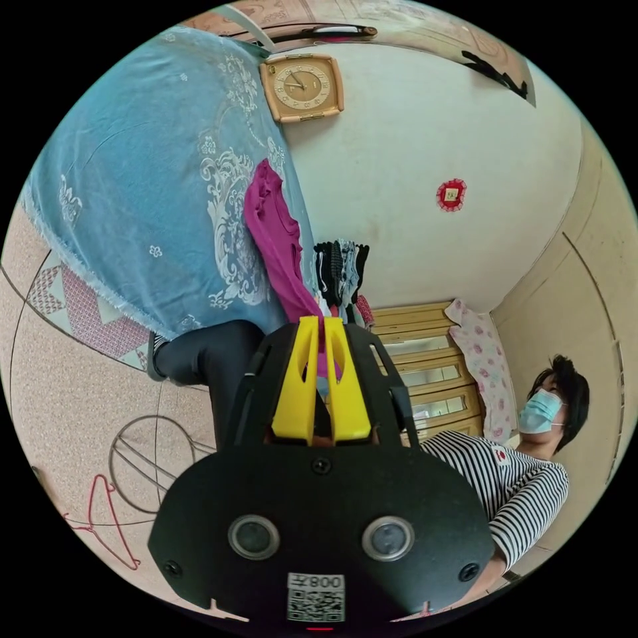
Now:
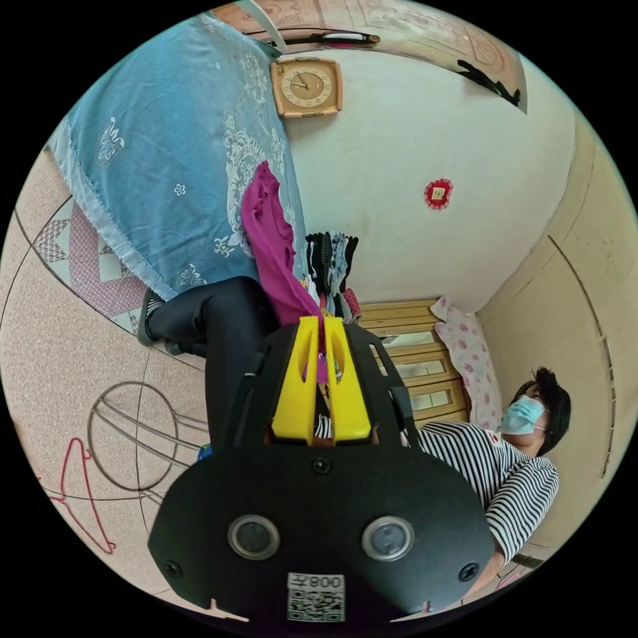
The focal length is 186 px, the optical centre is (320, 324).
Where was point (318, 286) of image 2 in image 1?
[329, 300]
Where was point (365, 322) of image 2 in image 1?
[377, 328]
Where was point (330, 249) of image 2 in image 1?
[340, 260]
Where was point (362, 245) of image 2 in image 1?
[373, 252]
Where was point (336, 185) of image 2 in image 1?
[343, 191]
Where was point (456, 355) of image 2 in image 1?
[471, 360]
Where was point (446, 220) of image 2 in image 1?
[460, 222]
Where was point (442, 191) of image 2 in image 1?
[455, 191]
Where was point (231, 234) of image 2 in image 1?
[226, 288]
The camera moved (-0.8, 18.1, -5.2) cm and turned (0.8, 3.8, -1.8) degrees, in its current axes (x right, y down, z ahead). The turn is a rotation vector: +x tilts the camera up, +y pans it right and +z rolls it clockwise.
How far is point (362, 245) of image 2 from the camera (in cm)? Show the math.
Match in image 1: (373, 252)
Lens distortion: small
Corrected for the turn = (373, 252) rotated by (-0.8, -3.8, 1.8) degrees = (362, 258)
Parallax in y = 258 - 245 = 13 px
Pixels from centre = 258 - 324 = -66 px
Depth = (focal length * move down - pixels from centre * move ahead) / parallax = (186 * 18.1 - (-66) * (-5.2)) / 13 = (3366.6 - 343.2) / 13 = 3023.4 / 13 = 232.6 cm
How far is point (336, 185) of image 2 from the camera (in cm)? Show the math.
Match in image 1: (343, 191)
Lens distortion: too large to triangulate
Estimated depth ~ 159.1 cm
